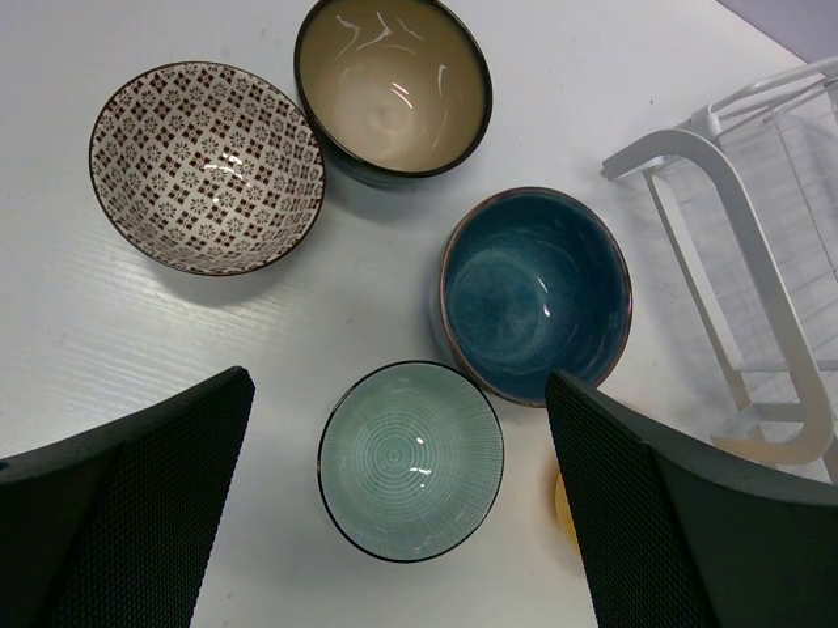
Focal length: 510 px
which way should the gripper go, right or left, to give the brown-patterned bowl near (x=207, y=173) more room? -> right
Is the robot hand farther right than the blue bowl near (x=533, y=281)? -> No.
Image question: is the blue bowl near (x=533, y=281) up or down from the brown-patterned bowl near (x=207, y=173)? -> down
